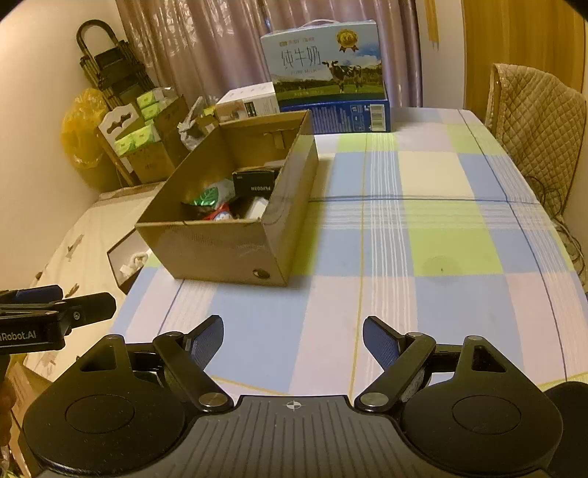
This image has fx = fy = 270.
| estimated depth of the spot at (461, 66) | 0.589 metres |
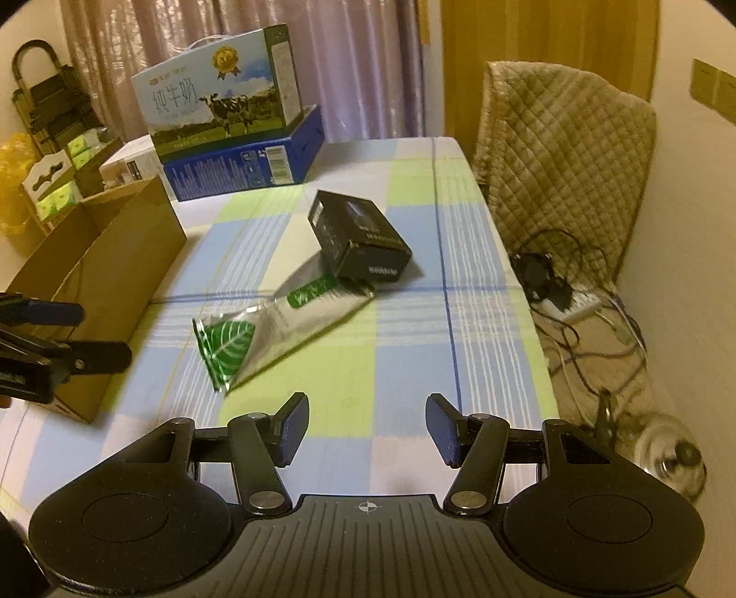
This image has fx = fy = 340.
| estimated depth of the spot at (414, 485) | 0.242 metres |
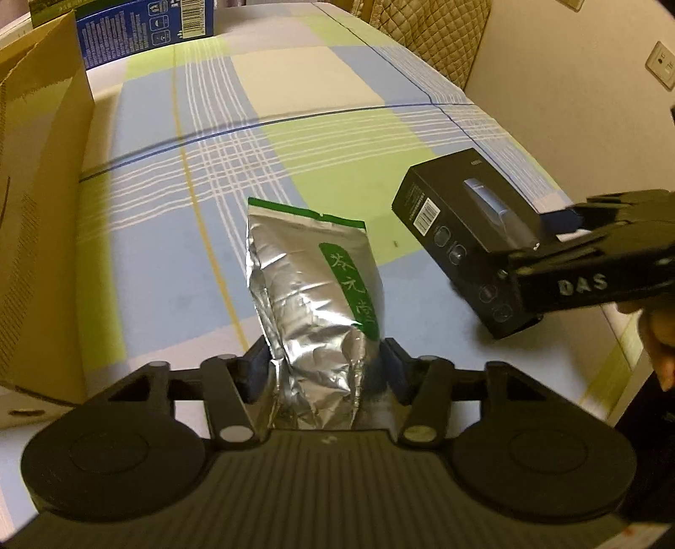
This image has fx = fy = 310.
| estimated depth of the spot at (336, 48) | 0.380 metres |
